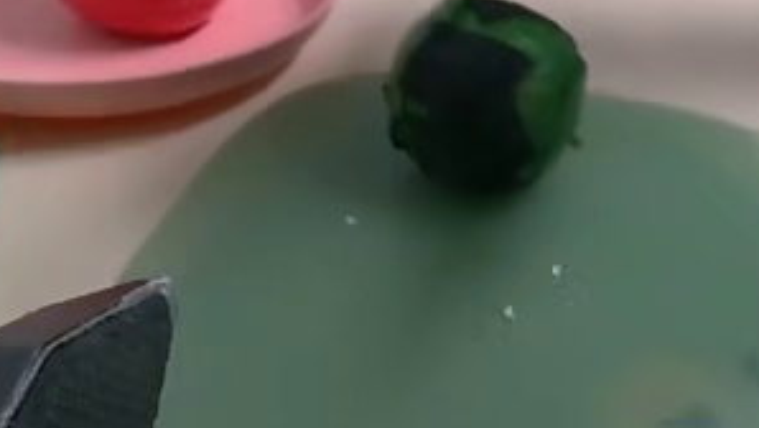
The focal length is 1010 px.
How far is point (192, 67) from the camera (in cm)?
32.7
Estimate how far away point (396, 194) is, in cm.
31.1
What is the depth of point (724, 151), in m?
0.344
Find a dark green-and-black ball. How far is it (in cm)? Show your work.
Position in the image: (485, 90)
Edges: (455, 188), (516, 4)
Apparent size = sqrt((516 - 455)**2 + (188 - 4)**2) = 194 px
True size ~ 5.6 cm
Depth = focal length * true size / apparent size = 1010 * 5.6 / 194 = 29.2 cm
